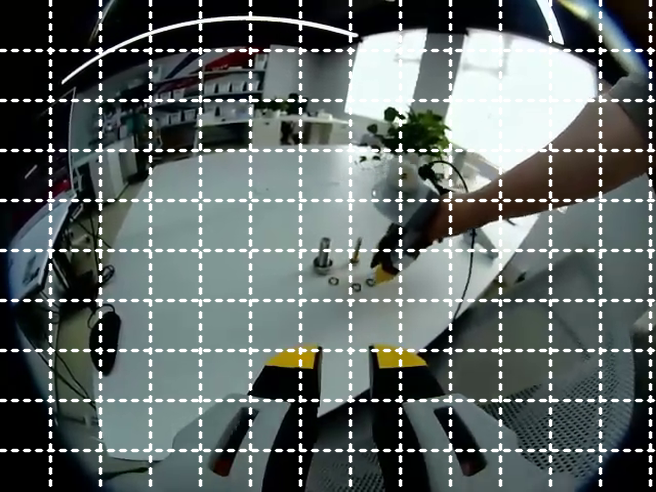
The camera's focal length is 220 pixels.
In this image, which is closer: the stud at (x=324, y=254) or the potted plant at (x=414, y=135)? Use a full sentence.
Of the stud at (x=324, y=254) and the potted plant at (x=414, y=135), nearest the camera position is the stud.
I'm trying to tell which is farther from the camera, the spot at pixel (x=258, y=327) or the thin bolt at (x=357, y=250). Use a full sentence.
Out of the spot at pixel (x=258, y=327) and the thin bolt at (x=357, y=250), the one further from the camera is the thin bolt at (x=357, y=250).
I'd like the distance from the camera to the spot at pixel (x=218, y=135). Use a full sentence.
The camera is separated from the spot at pixel (x=218, y=135) by 4.01 metres.
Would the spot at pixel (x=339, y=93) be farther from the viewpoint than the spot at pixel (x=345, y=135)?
Yep.
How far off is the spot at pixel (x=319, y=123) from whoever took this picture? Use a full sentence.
Looking through the camera, the spot at pixel (x=319, y=123) is about 3.16 metres away.
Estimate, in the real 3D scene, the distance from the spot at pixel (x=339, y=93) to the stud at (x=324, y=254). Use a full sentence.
The actual distance between the spot at pixel (x=339, y=93) and the stud at (x=324, y=254) is close to 4.84 metres.
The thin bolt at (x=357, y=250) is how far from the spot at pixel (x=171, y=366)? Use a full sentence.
The actual distance between the spot at pixel (x=171, y=366) and the thin bolt at (x=357, y=250) is close to 0.37 metres.
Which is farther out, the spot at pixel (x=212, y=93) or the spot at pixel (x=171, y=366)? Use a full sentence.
Given the spot at pixel (x=212, y=93) and the spot at pixel (x=171, y=366), the farther one from the lens is the spot at pixel (x=212, y=93).
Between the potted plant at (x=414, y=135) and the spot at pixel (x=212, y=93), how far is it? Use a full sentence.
The Euclidean distance from the spot at pixel (x=212, y=93) to the potted plant at (x=414, y=135) measures 5.05 metres.
